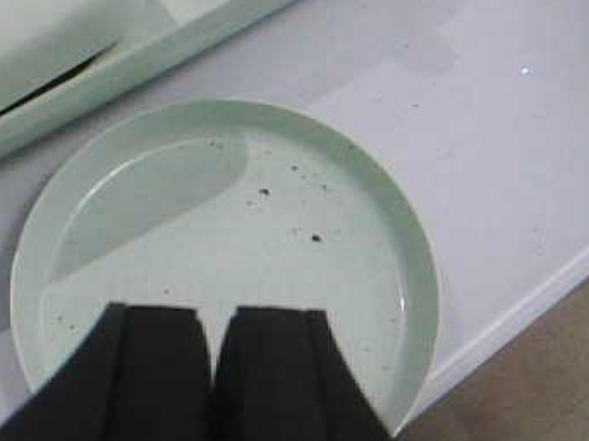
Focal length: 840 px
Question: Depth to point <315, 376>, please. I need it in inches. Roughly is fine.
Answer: 4 inches

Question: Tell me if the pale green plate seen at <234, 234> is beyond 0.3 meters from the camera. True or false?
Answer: true

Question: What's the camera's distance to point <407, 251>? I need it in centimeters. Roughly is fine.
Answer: 39 centimeters

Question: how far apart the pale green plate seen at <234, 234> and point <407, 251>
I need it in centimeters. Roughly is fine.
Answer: 8 centimeters

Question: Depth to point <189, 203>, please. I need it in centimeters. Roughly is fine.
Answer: 39 centimeters

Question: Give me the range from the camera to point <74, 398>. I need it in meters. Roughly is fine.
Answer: 0.09 meters

